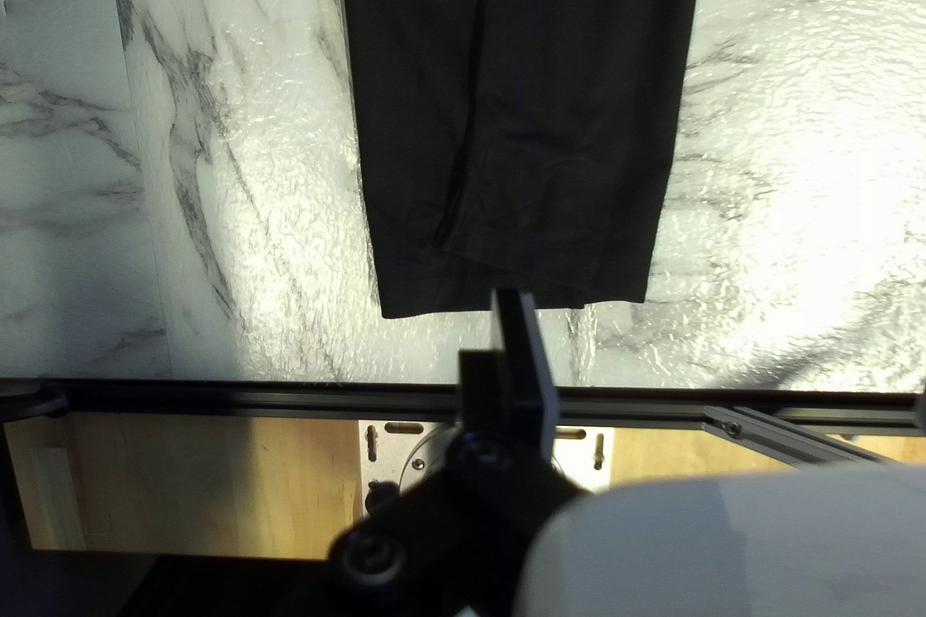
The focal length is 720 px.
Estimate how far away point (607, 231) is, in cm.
46.4
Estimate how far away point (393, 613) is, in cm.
9.5
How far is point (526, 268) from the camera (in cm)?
47.4
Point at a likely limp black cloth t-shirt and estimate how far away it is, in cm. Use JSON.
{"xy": [519, 45], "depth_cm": 43.3}
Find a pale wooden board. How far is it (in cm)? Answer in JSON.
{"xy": [213, 486], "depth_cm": 57.4}
